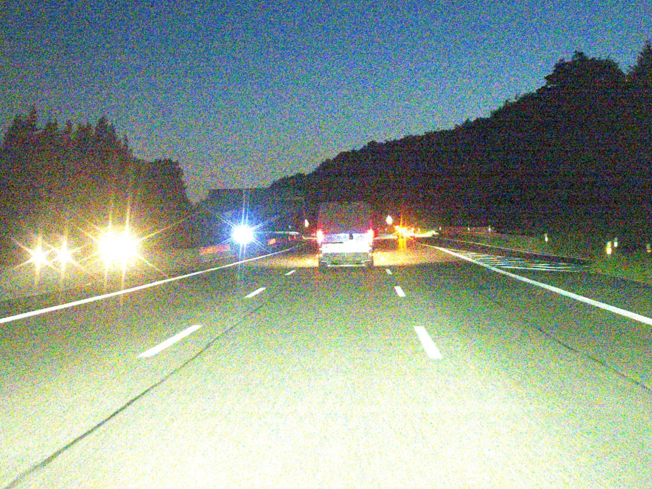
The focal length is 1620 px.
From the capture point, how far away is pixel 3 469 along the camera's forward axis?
1067cm

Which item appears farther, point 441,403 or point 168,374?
point 168,374

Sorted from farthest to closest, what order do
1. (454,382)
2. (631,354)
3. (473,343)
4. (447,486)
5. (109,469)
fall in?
(473,343) → (631,354) → (454,382) → (109,469) → (447,486)

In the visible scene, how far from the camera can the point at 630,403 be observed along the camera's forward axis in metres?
14.8

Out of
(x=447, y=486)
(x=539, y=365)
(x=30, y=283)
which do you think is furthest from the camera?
(x=30, y=283)

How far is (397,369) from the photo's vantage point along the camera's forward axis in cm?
1836

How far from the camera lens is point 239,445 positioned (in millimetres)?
11886

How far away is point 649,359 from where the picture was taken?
19.5 metres

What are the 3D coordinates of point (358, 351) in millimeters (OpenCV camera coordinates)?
(418, 1379, 21072)

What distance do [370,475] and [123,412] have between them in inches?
164

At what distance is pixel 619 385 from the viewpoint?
16553mm

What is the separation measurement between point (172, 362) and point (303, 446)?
25.0 feet

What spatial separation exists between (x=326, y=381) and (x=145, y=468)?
6.36m

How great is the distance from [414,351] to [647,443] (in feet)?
29.2

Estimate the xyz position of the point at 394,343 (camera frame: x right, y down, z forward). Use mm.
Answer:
(952, 1361, 22536)

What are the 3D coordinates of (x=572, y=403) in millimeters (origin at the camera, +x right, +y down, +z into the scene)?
(2262, 1451, 14828)

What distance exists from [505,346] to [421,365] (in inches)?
131

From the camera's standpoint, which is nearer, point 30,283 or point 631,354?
point 631,354

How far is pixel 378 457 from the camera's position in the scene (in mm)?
11263

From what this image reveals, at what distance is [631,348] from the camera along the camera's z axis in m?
21.3

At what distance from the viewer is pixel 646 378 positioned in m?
17.1

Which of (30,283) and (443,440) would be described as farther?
(30,283)

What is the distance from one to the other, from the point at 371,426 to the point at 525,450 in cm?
178
